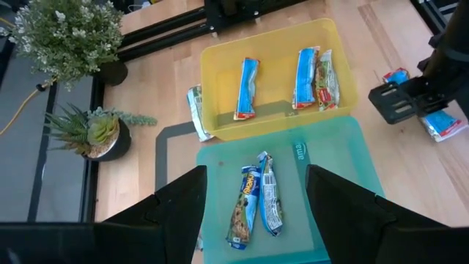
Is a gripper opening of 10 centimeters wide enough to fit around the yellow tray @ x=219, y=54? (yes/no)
no
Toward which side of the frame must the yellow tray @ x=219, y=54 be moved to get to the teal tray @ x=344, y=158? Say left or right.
right
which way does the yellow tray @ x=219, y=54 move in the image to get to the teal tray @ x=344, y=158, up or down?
down
